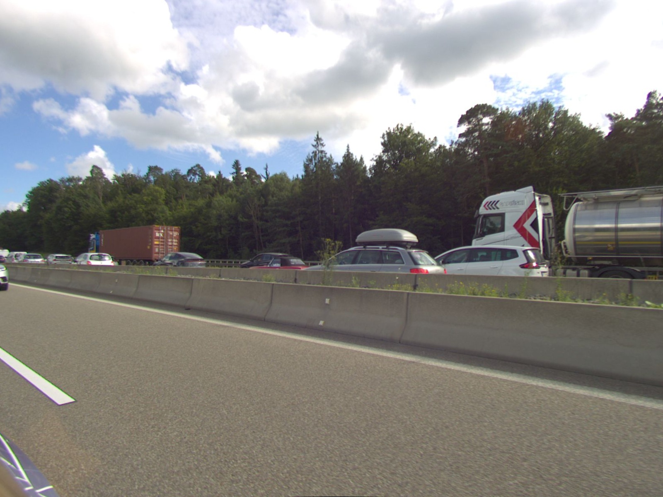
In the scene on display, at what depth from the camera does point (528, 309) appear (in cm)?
549

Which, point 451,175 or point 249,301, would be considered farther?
point 451,175

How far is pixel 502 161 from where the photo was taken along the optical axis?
157 feet

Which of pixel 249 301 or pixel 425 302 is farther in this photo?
pixel 249 301

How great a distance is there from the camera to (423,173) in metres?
53.1

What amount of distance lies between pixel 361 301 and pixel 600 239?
34.4ft

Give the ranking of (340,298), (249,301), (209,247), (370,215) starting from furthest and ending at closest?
(209,247)
(370,215)
(249,301)
(340,298)

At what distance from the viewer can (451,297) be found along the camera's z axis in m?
6.25

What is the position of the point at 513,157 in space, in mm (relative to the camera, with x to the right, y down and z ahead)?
(20955, -10180, 47213)

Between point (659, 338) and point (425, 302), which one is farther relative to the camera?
point (425, 302)

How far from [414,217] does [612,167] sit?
2390 cm

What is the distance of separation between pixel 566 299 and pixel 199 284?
8770 millimetres

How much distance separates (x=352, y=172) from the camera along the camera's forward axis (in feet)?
208

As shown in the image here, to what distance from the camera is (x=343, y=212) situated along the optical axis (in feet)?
215

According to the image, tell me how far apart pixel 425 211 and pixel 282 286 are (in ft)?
146

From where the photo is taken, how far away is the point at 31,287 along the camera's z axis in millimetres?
20625

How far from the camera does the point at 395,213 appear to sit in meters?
54.4

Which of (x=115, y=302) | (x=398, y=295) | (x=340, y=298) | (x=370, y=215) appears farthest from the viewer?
(x=370, y=215)

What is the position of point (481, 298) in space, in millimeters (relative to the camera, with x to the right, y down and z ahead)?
(2157, 705, 5915)

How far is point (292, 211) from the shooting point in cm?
6938

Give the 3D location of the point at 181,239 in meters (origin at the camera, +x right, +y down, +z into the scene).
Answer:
(-13.29, -0.83, 37.00)

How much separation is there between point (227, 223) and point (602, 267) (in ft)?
221

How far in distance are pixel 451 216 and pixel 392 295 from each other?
50.1 m
